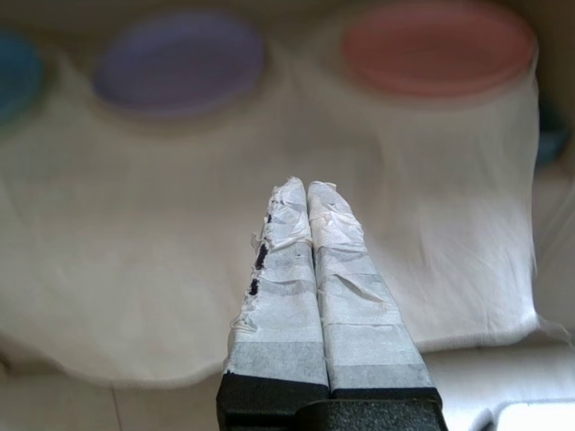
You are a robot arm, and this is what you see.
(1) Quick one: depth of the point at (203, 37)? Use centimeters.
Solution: Around 53.2 centimeters
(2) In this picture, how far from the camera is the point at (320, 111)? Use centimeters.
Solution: Around 45.2 centimeters
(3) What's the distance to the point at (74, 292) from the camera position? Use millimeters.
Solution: Around 399 millimeters
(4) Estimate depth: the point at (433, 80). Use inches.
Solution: Around 18.2 inches
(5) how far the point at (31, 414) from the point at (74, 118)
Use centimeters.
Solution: Around 53.6 centimeters
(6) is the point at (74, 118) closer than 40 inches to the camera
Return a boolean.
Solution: True
